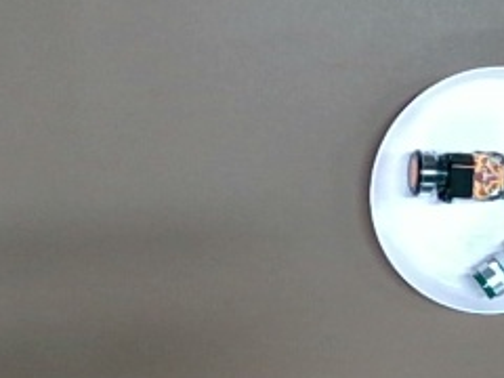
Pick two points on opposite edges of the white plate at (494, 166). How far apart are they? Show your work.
Real size ≈ 18.5 cm
Edges: (494, 68), (494, 313)
Size in pixels = 313 - 68 = 245 px
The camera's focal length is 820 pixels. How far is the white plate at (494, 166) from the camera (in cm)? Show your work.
Depth = focal length × real size / size in pixels = 820 × 18.5 / 245 = 61.9 cm
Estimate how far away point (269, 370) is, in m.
0.645
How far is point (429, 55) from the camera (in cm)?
60.5
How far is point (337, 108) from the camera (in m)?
0.613
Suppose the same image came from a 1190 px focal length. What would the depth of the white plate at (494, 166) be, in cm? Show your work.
Depth = focal length × real size / size in pixels = 1190 × 18.5 / 245 = 89.9 cm
